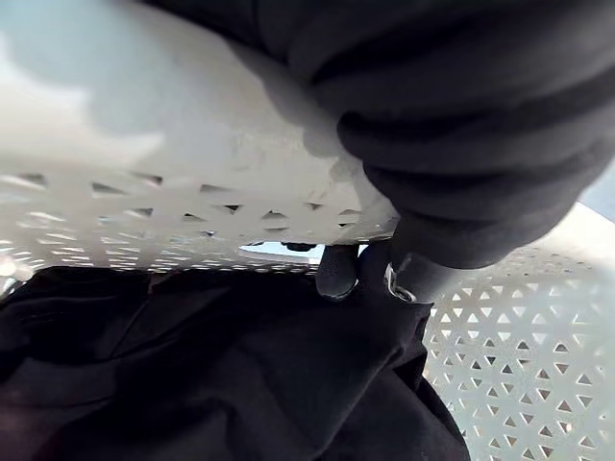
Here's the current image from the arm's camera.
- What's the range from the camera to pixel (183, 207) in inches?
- Pixel (183, 207) sits about 3.2 in away.
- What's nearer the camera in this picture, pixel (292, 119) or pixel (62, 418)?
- Pixel (292, 119) sits closer.
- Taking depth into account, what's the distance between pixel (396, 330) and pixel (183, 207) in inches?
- Just about 3.9 in.
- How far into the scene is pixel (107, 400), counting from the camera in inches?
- It's roughly 5.9 in from the lens.
